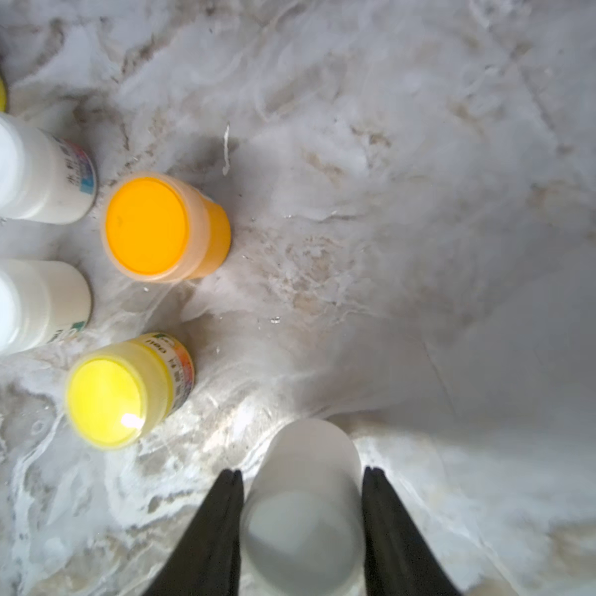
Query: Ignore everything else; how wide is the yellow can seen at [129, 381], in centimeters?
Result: 3.1 centimeters.
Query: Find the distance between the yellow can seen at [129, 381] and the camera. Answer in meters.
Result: 0.114 meters.
